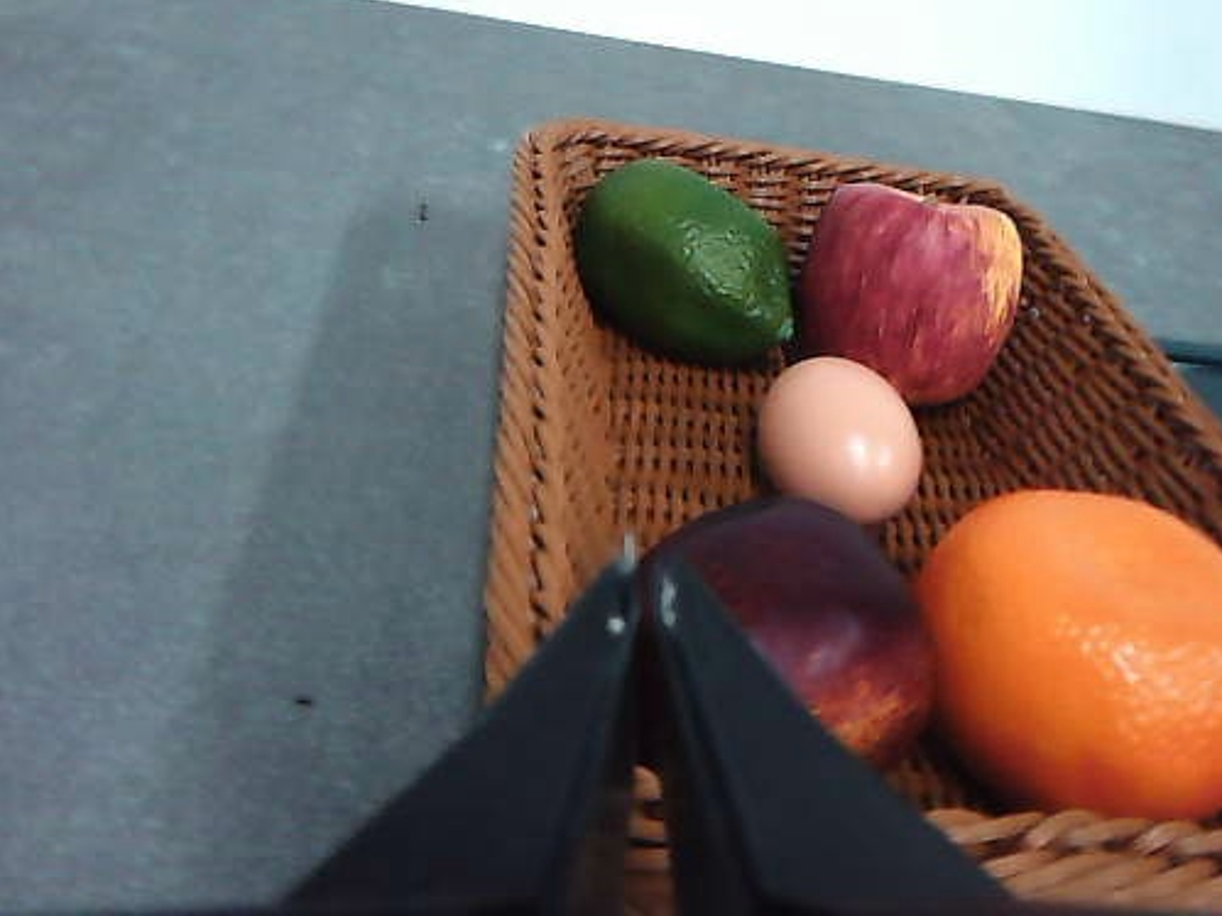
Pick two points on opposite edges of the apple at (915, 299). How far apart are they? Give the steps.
True span ≈ 6.8 cm
Endpoints: (801, 276), (1012, 319)
Span in pixels = √((1012 − 801)² + (319 − 276)²) = 215 px
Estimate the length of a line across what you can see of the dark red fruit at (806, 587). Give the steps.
True span ≈ 5.4 cm
Endpoints: (731, 511), (930, 714)
Span in pixels = √((930 − 731)² + (714 − 511)²) = 284 px
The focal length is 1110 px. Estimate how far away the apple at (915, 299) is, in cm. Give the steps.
Depth = focal length × true span / span in pixels = 1110 × 6.8 / 215 = 35.1 cm
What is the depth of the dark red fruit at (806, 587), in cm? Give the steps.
Depth = focal length × true span / span in pixels = 1110 × 5.4 / 284 = 21.1 cm
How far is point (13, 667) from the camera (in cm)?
24.5
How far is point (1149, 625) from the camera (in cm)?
22.1
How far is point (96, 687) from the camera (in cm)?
24.5
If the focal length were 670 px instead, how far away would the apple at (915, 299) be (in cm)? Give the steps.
Depth = focal length × true span / span in pixels = 670 × 6.8 / 215 = 21.2 cm
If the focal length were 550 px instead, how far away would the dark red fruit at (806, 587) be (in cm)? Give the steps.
Depth = focal length × true span / span in pixels = 550 × 5.4 / 284 = 10.5 cm
